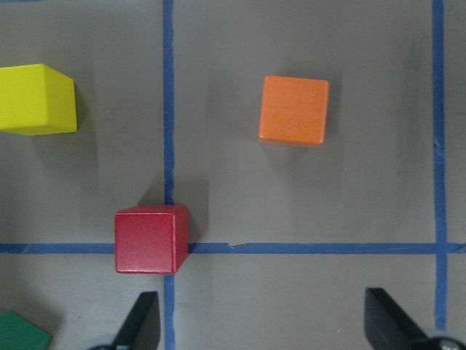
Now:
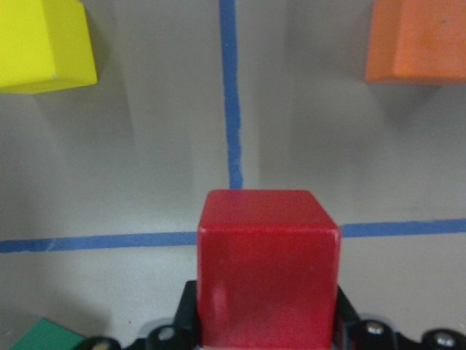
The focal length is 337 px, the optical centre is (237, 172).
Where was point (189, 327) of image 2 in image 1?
on the gripper
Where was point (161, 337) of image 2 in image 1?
on the gripper
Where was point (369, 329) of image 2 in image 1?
on the gripper
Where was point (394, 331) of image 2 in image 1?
on the gripper
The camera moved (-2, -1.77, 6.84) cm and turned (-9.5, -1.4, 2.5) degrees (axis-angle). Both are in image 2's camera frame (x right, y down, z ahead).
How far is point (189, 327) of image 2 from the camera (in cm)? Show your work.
Same point in image 1: it moves with the camera, so can't triangulate
Estimated depth ~ 11.7 cm
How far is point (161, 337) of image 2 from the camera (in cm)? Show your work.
Same point in image 1: it moves with the camera, so can't triangulate
Estimated depth ~ 10.7 cm
